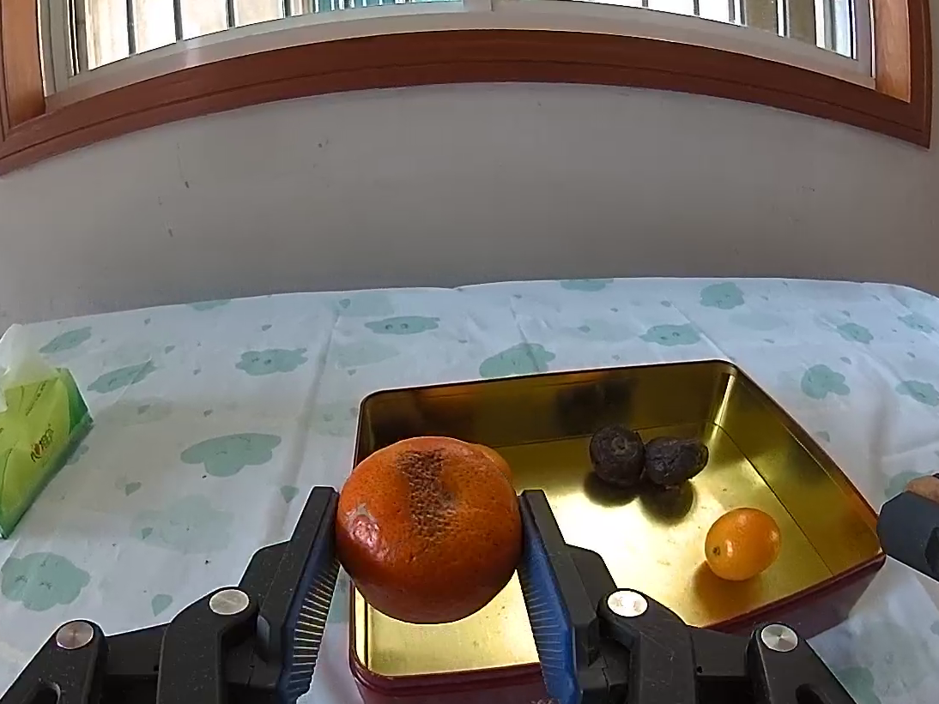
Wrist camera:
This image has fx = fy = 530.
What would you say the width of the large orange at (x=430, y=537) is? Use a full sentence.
A grasp on the large orange at (x=430, y=537) requires a jaw opening of about 3.8 cm.

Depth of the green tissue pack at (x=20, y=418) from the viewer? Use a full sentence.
The distance from the camera to the green tissue pack at (x=20, y=418) is 28.6 cm.

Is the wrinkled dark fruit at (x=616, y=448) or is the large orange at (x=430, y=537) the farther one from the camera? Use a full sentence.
Of the pair the wrinkled dark fruit at (x=616, y=448) and the large orange at (x=430, y=537), the one farther out is the wrinkled dark fruit.

